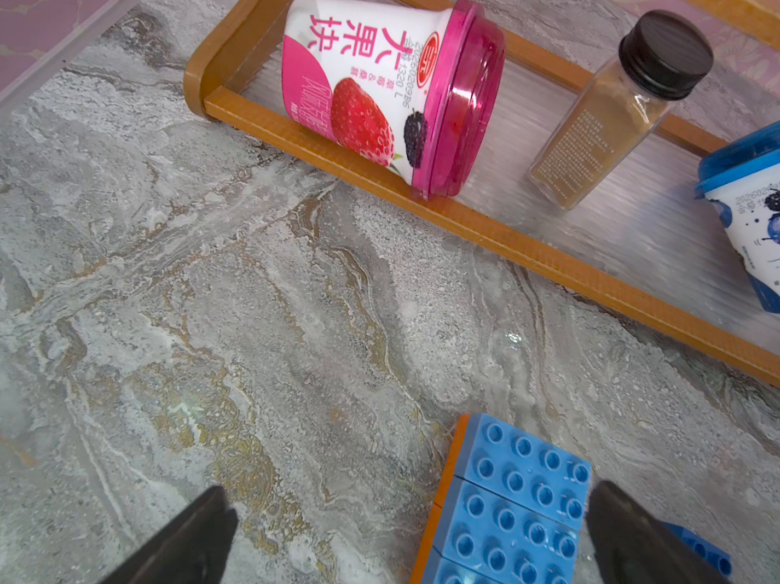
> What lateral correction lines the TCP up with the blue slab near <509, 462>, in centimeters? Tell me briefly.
It's 4.9 cm to the right.
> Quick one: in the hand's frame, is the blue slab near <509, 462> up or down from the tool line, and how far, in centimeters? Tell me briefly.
You'd move 6.7 cm down.
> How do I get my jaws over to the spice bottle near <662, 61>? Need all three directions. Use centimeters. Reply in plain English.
Roughly 11.8 cm to the right, 10.1 cm up and 13.9 cm forward.
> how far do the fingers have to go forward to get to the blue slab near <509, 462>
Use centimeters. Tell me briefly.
About 6.6 cm along the axis.
